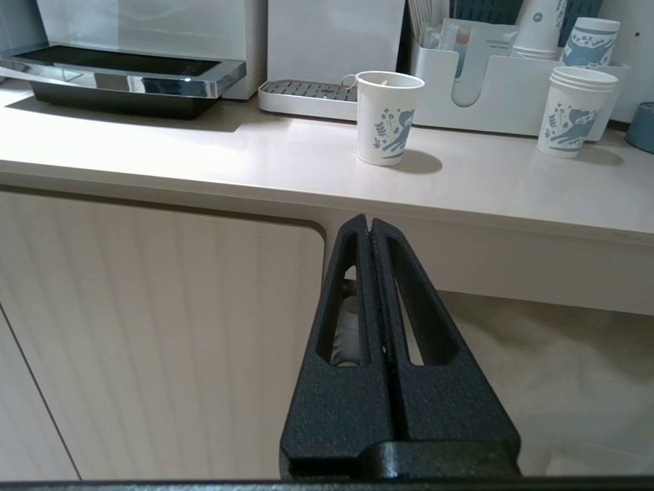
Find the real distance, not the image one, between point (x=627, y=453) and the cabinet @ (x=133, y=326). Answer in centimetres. 78.4 cm
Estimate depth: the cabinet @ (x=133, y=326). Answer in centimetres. 56.4 cm
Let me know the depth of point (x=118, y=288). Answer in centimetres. 52.9 cm
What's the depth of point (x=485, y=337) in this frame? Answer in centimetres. 73.6 cm
